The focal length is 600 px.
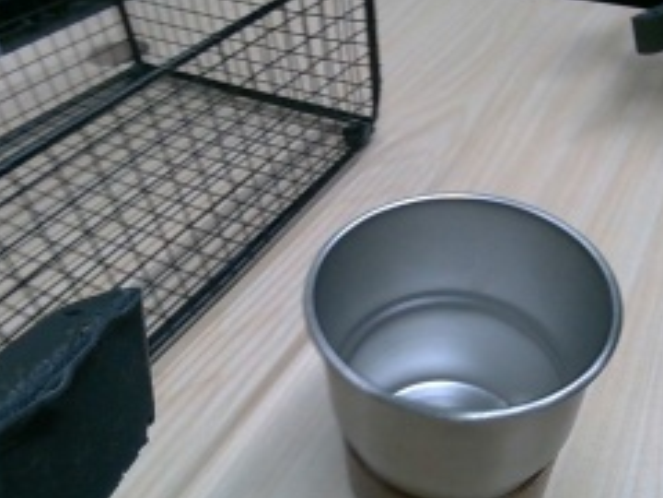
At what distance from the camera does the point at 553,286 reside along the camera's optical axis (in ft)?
0.576

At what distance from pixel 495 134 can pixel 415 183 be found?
2.77 inches

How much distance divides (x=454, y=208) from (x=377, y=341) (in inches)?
2.12

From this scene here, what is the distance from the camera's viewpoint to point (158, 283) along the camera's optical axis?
11.22 inches

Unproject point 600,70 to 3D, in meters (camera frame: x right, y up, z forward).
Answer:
(0.187, 0.124, 0.407)

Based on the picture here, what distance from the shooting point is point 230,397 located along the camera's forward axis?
23.4 cm

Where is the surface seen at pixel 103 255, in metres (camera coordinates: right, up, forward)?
(-0.111, -0.004, 0.301)

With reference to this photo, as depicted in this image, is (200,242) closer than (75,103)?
Yes

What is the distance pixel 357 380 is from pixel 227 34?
0.515ft

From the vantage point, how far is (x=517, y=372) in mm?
202

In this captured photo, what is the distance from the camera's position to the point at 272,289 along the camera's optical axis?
10.92 inches

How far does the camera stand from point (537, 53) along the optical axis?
0.434 meters

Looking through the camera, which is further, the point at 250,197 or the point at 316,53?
the point at 316,53

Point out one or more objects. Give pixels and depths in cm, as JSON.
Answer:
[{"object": "steel cup", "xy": [465, 355], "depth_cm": 21.3}]

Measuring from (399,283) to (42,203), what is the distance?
0.770 ft

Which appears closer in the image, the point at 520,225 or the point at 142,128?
the point at 520,225

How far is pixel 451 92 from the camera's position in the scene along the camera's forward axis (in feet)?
1.324

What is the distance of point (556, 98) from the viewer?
0.385 meters
